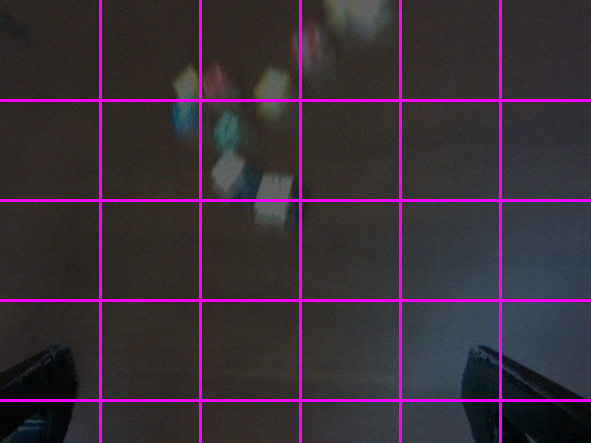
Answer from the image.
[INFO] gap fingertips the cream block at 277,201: 23 cm
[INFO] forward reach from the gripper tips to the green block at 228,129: 31 cm
